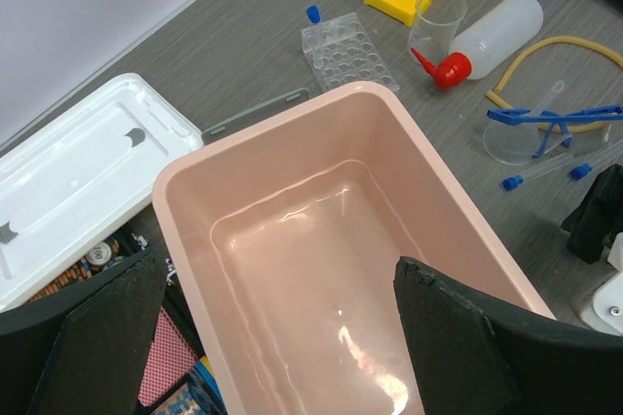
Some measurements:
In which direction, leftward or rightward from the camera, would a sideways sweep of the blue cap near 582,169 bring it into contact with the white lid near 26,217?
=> leftward
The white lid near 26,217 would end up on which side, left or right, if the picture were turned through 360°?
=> left
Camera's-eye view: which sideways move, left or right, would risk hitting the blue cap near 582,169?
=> right
